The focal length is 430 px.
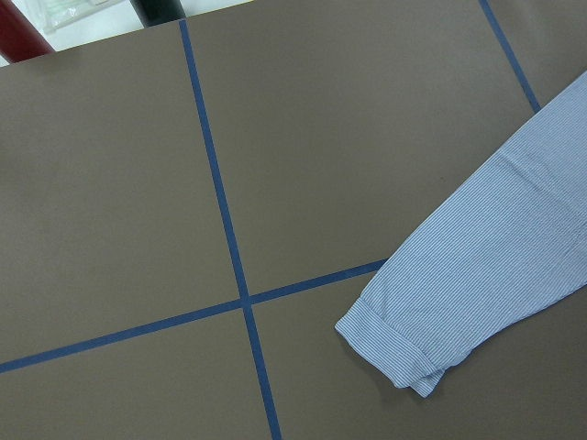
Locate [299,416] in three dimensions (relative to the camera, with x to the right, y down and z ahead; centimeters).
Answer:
(0.6, 20.0, 44.0)

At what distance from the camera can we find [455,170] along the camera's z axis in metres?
0.51

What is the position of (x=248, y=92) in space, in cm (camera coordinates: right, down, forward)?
(-5.9, -16.9, 55.1)

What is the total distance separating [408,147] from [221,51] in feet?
0.91

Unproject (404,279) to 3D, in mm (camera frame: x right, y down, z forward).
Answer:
(123, 63, 472)

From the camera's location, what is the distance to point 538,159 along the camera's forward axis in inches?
19.78

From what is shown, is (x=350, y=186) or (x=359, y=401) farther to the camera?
(x=350, y=186)

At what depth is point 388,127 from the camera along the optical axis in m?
0.53

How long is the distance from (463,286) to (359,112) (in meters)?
0.24

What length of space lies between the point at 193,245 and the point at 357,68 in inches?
12.09

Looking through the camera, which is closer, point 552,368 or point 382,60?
point 552,368

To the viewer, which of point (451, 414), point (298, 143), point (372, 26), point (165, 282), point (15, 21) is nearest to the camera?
point (451, 414)

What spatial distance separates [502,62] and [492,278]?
0.28 meters

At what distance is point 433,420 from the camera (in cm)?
43.4

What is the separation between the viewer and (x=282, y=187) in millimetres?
512

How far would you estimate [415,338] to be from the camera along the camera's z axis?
1.480 ft

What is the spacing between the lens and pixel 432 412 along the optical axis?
1.431 feet

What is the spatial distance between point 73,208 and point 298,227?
274 millimetres

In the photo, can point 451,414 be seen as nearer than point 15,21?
Yes

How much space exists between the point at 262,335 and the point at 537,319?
294 millimetres

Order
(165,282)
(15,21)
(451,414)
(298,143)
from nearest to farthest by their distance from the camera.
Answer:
(451,414), (165,282), (298,143), (15,21)

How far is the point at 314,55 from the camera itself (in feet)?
1.84

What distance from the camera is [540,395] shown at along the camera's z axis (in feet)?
1.42
